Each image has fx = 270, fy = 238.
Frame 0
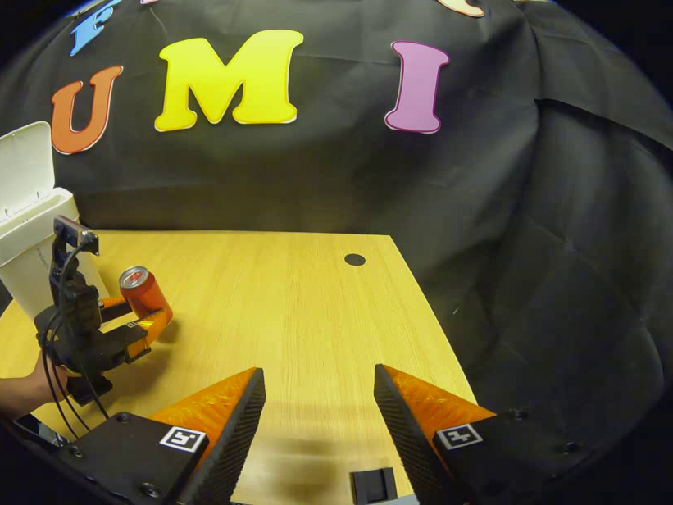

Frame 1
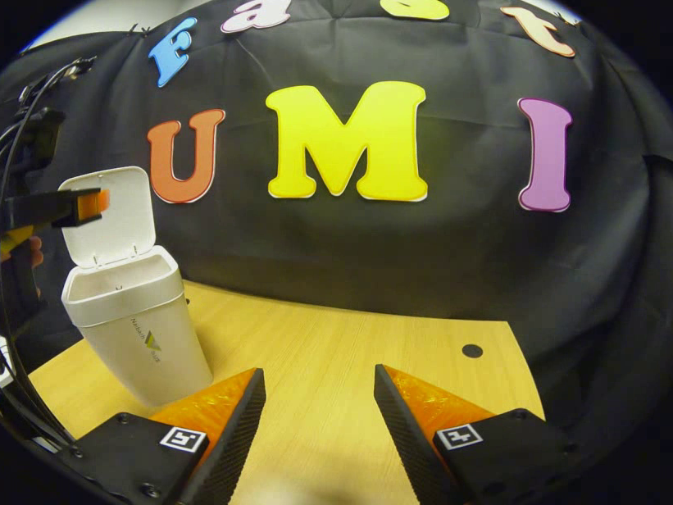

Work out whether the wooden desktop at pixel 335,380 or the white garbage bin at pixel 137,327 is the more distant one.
wooden desktop

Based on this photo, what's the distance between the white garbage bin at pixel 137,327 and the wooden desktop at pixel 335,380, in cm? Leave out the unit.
37.6

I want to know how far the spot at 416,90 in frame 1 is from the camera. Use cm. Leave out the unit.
43.2

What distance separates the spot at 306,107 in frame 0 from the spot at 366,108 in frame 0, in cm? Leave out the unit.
13.7

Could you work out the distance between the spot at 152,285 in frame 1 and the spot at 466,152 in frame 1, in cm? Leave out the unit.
61.9

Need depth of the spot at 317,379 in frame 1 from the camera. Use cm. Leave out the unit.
46.1

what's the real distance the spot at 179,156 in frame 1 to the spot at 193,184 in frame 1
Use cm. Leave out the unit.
11.5

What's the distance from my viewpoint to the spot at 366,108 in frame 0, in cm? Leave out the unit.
51.8

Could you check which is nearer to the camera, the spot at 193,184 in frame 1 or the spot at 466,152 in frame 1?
spot at 466,152 in frame 1

